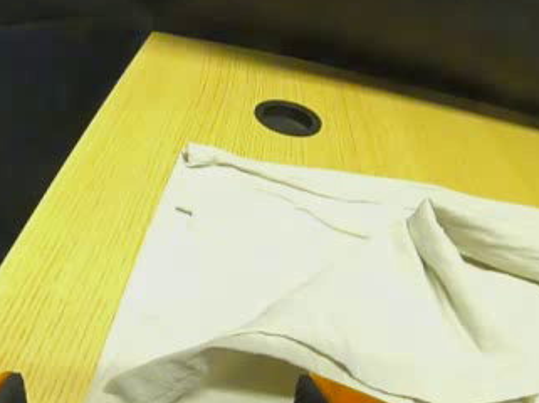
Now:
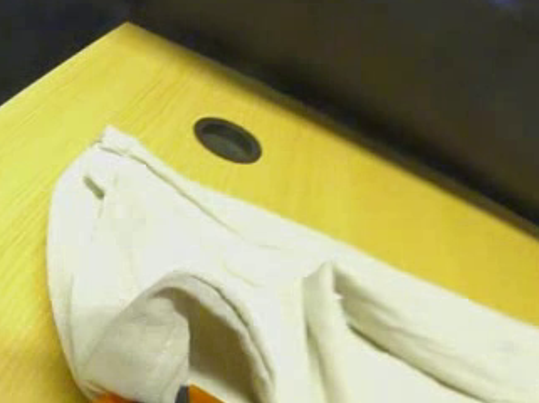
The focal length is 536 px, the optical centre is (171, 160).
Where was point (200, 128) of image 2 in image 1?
[260, 113]
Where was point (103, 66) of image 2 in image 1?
[152, 78]
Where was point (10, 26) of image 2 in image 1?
[47, 61]
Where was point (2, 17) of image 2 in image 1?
[37, 55]
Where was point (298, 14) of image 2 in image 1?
out of view
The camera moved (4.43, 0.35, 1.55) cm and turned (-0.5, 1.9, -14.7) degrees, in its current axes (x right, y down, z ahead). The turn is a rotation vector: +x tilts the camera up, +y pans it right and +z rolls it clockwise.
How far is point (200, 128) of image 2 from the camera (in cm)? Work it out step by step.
Same point in image 1: (260, 113)
Lens distortion: too large to triangulate
Depth: about 38.7 cm
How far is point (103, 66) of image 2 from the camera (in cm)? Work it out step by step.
Same point in image 1: (152, 78)
Lens distortion: too large to triangulate
Depth: about 40.8 cm
